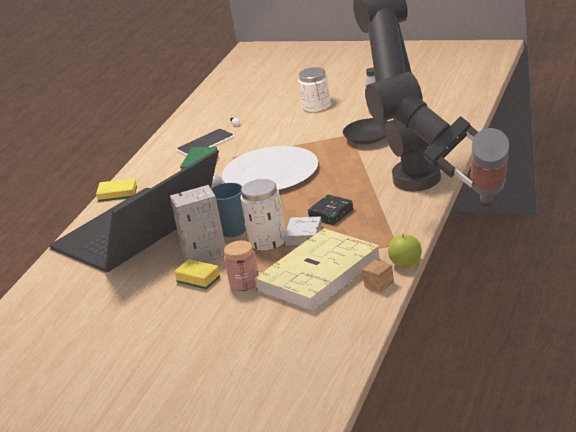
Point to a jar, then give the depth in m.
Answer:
[240, 265], 2.672 m

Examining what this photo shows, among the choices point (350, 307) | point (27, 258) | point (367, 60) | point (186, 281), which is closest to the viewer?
point (350, 307)

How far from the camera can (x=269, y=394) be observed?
2.374 meters

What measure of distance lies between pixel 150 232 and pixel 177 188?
128 mm

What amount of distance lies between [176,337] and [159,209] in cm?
39.2

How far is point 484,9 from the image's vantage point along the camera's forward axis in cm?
370.0

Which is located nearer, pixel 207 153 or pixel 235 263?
pixel 235 263

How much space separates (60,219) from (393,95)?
2.072 metres

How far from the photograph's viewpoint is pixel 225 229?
9.571 ft

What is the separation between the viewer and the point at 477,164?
2558 millimetres

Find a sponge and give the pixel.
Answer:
(197, 273)

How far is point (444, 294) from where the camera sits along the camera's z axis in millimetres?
3681

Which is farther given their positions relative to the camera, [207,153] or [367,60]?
[367,60]

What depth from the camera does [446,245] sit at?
392.4 centimetres

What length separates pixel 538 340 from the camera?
3.418 meters

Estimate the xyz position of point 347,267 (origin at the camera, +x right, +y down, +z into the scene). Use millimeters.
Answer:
(129, 112, 2664)

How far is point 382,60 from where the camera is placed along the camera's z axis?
2.786 m

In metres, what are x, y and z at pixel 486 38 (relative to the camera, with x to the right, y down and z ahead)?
(0.606, -0.542, 3.746)

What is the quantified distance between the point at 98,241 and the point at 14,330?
360 mm
